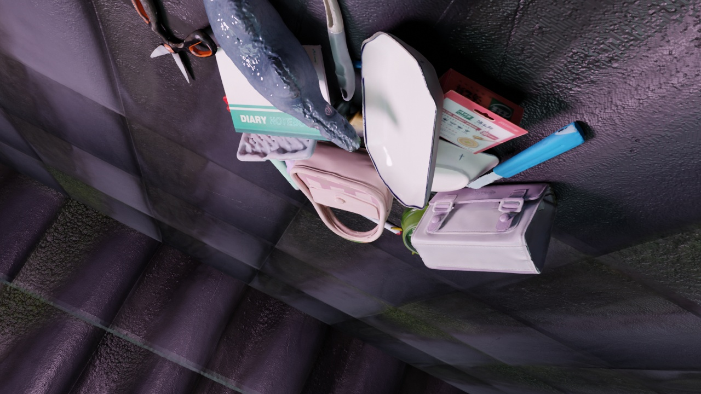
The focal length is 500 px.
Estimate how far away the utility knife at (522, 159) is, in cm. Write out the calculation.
Opposite edges: (468, 187), (582, 130)
Actual size across the line of sight ≈ 18.3 cm
Size in pixels = √((582 - 468)² + (187 - 130)²) = 127 px
Depth = focal length · actual size / size in pixels = 500 · 18.3 / 127 = 72.0 cm
